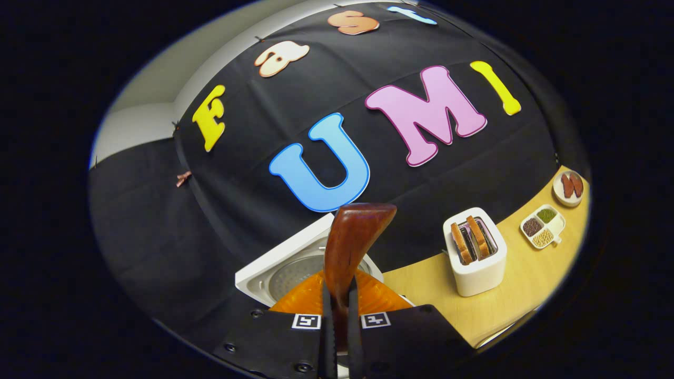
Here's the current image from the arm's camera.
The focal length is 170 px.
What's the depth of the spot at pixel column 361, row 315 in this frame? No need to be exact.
6 cm
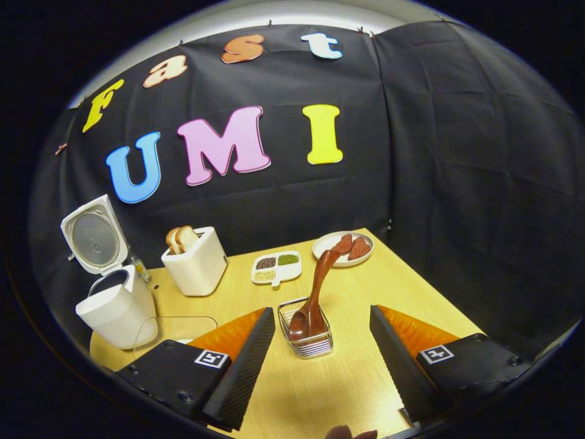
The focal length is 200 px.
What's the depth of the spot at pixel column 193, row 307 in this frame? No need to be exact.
46 cm
